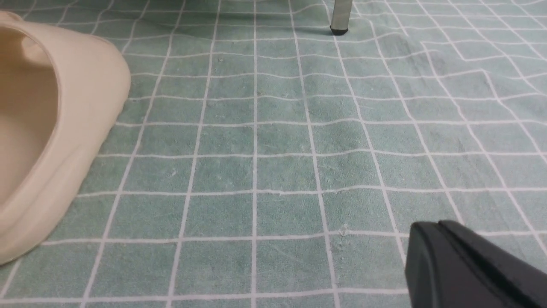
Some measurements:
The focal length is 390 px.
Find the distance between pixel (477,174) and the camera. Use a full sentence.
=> Seen from the camera, pixel (477,174) lies at a depth of 31.0 cm.
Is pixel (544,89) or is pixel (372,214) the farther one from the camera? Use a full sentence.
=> Between pixel (544,89) and pixel (372,214), the greater distance from the camera belongs to pixel (544,89).
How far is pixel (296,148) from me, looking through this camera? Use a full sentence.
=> The range from the camera to pixel (296,148) is 33.0 cm.
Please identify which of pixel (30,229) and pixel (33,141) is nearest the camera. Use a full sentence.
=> Of pixel (30,229) and pixel (33,141), nearest the camera position is pixel (30,229).
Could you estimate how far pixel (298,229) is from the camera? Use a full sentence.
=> Measured from the camera, pixel (298,229) is 27.0 cm away.
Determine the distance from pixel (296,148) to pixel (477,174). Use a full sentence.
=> Measured in 3D, the distance from pixel (296,148) to pixel (477,174) is 14.6 cm.
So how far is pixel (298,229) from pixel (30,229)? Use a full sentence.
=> Measured in 3D, the distance from pixel (298,229) to pixel (30,229) is 17.4 cm.
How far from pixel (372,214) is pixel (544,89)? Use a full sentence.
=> Pixel (544,89) and pixel (372,214) sit about 25.7 cm from each other.
